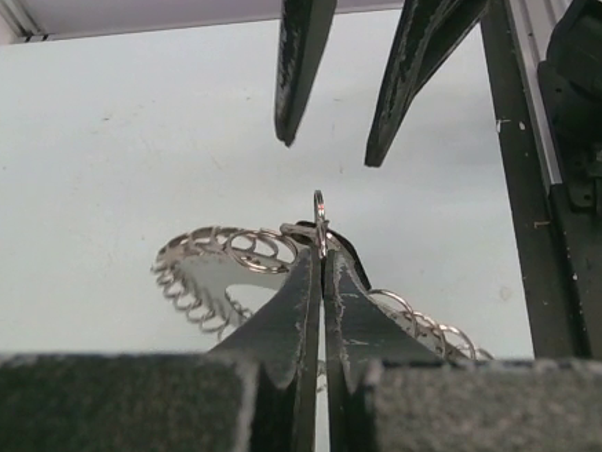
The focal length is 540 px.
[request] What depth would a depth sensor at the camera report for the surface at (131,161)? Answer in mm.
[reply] The depth is 626 mm.
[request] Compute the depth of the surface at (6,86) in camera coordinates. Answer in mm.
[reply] Looks like 754 mm.
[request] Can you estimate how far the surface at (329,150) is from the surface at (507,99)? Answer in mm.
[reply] Approximately 205 mm.
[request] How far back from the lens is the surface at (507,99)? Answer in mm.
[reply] Roughly 575 mm from the viewpoint.
